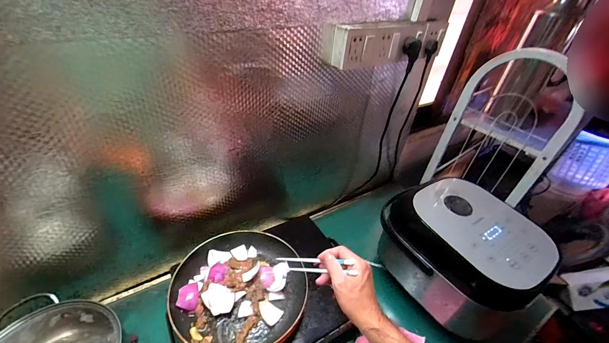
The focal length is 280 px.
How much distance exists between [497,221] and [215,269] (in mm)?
662

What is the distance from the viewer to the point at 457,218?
25.25 inches

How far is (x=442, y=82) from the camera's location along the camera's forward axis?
1097mm

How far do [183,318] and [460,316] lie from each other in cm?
57.4

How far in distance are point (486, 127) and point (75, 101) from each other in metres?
1.25

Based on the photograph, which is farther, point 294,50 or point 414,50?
point 414,50

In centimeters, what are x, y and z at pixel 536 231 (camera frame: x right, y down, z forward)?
(52.2, 13.6, 63.9)

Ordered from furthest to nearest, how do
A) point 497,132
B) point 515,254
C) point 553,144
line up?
point 497,132 → point 553,144 → point 515,254

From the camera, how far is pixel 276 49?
0.57 m

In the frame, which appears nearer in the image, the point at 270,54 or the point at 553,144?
the point at 270,54

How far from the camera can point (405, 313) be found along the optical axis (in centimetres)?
76.5

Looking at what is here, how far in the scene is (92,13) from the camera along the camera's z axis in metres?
0.39

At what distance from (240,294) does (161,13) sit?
1.774 ft

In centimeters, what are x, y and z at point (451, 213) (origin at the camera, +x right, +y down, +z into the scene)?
(33.6, 9.6, 64.7)

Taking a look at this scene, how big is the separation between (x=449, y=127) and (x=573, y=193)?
1212 millimetres

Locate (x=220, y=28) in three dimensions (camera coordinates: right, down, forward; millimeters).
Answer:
(-145, -246, 488)

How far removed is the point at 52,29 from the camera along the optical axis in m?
0.38

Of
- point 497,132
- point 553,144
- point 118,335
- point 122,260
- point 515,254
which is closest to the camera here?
point 118,335

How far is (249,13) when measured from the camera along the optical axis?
0.50 m

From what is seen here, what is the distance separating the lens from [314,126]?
2.484ft

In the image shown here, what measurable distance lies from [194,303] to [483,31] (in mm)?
1219

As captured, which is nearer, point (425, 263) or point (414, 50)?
point (425, 263)

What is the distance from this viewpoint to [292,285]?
0.66 metres
